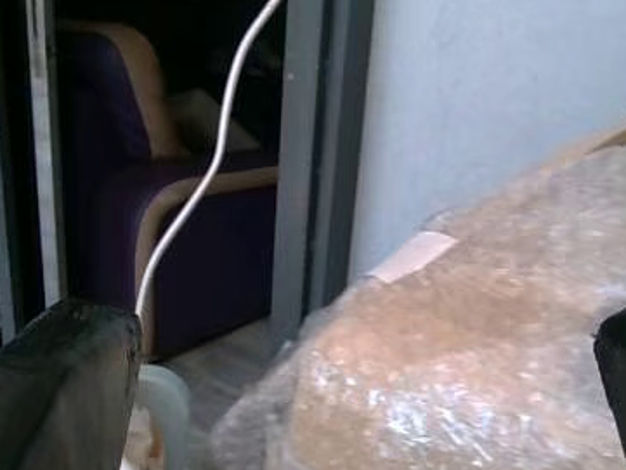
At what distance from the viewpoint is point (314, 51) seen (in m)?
0.81

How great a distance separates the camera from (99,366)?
82 millimetres

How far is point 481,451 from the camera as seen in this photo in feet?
0.81

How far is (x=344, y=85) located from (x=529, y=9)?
0.21m

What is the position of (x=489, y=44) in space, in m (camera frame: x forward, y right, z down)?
(0.767, 0.189, -0.202)

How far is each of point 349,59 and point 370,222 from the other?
0.660 feet

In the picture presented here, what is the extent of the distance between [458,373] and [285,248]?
64.7 cm

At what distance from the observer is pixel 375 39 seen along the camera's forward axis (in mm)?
835

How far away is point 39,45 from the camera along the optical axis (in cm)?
130.4

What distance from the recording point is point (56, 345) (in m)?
0.08

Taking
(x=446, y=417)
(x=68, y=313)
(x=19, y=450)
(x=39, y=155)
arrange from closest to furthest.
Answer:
(x=19, y=450) → (x=68, y=313) → (x=446, y=417) → (x=39, y=155)

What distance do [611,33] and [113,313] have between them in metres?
0.71

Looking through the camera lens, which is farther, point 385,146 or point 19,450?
point 385,146

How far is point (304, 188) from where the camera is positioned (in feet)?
2.83

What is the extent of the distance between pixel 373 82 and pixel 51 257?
0.89 meters

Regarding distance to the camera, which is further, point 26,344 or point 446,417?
point 446,417

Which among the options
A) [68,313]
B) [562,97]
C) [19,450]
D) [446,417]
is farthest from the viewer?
[562,97]

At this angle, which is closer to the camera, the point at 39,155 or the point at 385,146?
the point at 385,146

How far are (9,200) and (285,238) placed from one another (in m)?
0.72

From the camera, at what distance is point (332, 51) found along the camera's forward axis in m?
0.81

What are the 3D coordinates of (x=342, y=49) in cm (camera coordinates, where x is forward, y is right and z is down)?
(80.6, 3.4, -20.6)

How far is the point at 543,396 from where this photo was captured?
24.5 cm

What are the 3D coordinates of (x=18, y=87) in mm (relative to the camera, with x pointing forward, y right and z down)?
(1340, -547, -272)
